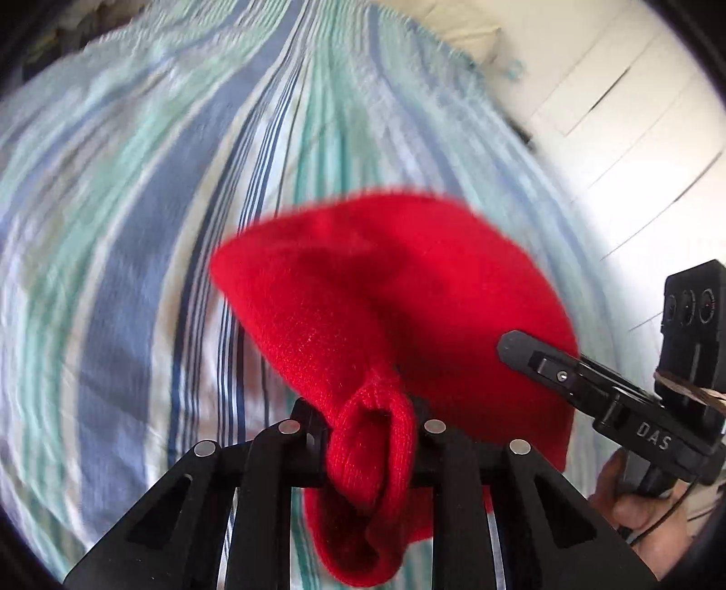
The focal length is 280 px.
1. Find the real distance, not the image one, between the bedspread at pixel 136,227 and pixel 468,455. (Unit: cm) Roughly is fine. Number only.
25
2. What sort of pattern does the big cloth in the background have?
It has stripes in blue, green and white.
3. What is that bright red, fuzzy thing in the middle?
It's a piece of soft red fabric.
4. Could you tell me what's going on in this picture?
A black gripper is holding up a piece of red fabric above a striped cloth surface, while a hand holds another gripper device marked DAS at the right.
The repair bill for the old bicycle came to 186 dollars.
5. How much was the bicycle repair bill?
186 dollars
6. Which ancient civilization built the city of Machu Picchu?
The Inca built Machu Picchu.
